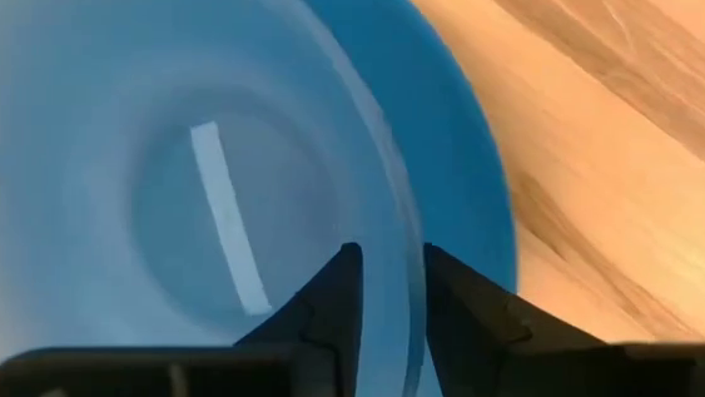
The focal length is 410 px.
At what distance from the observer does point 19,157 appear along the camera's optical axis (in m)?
0.14

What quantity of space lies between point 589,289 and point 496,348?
0.07m

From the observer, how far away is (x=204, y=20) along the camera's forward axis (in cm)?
12.0

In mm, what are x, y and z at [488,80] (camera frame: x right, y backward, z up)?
(38, -113, 33)

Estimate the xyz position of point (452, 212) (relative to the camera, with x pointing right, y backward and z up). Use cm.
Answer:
(2.9, -11.6, -0.4)

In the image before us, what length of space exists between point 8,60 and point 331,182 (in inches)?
4.38

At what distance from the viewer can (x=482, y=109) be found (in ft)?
0.38

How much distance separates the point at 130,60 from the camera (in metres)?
0.13

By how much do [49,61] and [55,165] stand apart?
0.117 ft

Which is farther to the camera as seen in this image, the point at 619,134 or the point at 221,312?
the point at 221,312

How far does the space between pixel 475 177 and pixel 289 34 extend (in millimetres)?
66

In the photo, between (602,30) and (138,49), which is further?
(138,49)

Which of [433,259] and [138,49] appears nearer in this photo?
[433,259]

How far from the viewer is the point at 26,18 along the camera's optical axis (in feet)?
0.41

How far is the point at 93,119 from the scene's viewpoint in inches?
5.47

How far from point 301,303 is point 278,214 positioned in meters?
0.07

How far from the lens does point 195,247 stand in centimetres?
14.6

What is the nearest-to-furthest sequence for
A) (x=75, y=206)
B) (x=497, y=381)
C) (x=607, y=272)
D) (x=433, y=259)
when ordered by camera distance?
1. (x=497, y=381)
2. (x=433, y=259)
3. (x=607, y=272)
4. (x=75, y=206)

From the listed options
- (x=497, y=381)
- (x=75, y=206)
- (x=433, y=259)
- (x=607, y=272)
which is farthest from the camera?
(x=75, y=206)

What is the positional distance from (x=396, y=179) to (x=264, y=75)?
0.167 feet

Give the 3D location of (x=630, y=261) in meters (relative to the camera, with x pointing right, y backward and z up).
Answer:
(0.078, -0.113, -0.018)

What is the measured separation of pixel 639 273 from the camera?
11.3 cm

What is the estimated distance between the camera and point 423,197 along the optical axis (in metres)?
0.12
